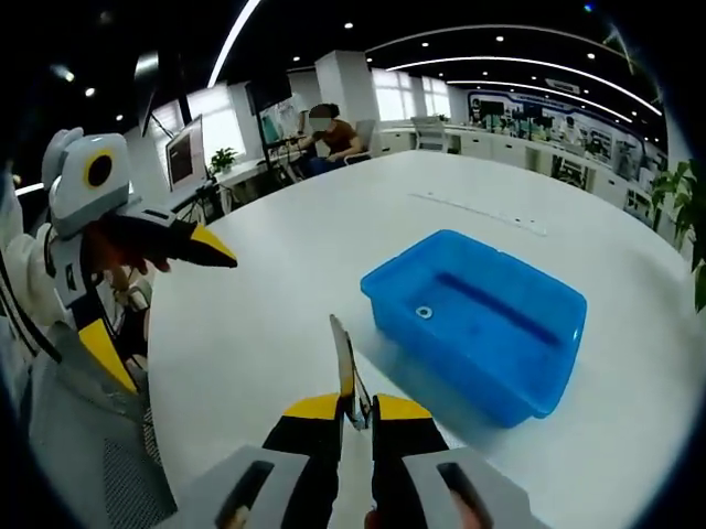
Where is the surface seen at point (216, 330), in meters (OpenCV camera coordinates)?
(-0.166, 0.060, 0.238)

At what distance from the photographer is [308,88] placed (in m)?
3.24

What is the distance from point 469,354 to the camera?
12.0 cm

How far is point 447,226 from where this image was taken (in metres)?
0.34

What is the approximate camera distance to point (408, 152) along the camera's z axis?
36.17 inches

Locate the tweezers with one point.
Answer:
[345,370]

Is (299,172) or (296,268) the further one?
(299,172)

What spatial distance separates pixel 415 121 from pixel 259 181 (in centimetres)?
192.9

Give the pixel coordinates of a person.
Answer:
(327,132)

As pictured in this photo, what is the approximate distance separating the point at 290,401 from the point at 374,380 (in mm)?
70

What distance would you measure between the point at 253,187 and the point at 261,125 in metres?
1.16

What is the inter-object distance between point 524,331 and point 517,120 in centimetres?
545.4

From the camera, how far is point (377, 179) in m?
0.60

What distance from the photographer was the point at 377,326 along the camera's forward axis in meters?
0.21

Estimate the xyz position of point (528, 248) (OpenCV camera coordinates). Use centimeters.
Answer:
(25.1, -4.5, 27.0)

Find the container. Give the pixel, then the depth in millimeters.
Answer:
(485, 320), 191 millimeters

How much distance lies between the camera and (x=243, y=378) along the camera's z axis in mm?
184

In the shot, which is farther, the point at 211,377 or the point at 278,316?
the point at 278,316

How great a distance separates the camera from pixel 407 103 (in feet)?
12.95

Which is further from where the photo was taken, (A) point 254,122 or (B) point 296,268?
(A) point 254,122
